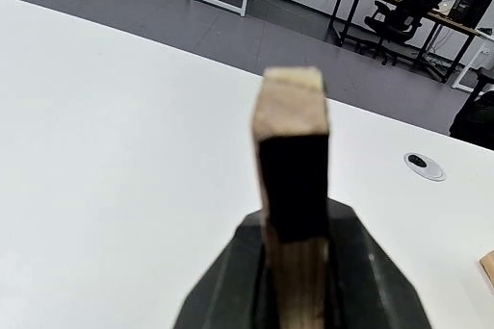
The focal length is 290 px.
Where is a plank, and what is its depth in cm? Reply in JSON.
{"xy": [298, 255], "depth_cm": 6.2}
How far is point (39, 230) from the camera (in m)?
0.206
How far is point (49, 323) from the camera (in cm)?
16.6
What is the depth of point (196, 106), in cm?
38.4
